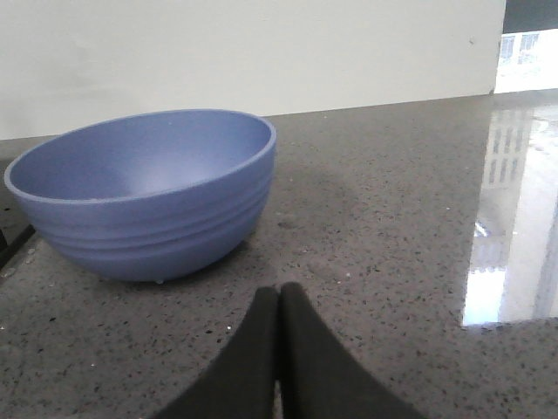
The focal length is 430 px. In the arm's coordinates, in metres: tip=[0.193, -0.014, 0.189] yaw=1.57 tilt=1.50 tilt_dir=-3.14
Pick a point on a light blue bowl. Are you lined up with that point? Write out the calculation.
Light blue bowl: pixel (144, 187)
Spot straight below the gripper: below the picture
Gap right in the picture ≈ -0.104 m
Gap up in the picture ≈ 0.199 m
Picture right, in the arm's axes = (cos(yaw), sin(yaw)) = (cos(1.57), sin(1.57)) = (0.001, 1.000)
Picture up, in the arm's axes = (-sin(yaw), cos(yaw)) = (-1.000, 0.001)
Move = gap right × picture right + gap up × picture up = -0.104 × (0.001, 1.000) + 0.199 × (-1.000, 0.001) = (-0.199, -0.104) m
New position = tip + move = (0.193, -0.014) + (-0.199, -0.104) = (-0.006, -0.118) m
Length of the move = √((-0.199)² + (-0.104)²) = 0.225 m
Lined up (within 0.02 m)? 0.225 ≥ 0.02, so no
